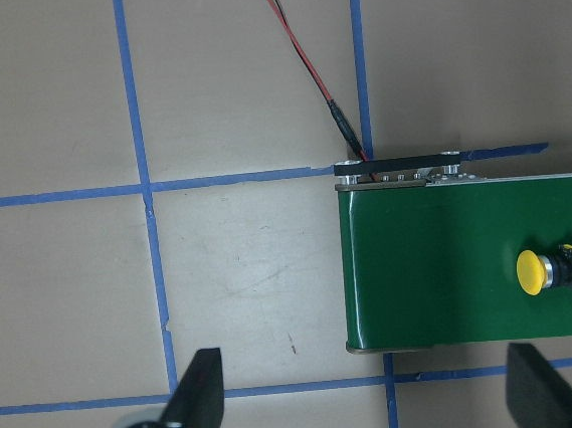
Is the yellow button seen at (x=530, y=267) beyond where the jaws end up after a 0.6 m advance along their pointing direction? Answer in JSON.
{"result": false}
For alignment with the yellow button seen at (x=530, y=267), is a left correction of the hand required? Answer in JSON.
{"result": false}
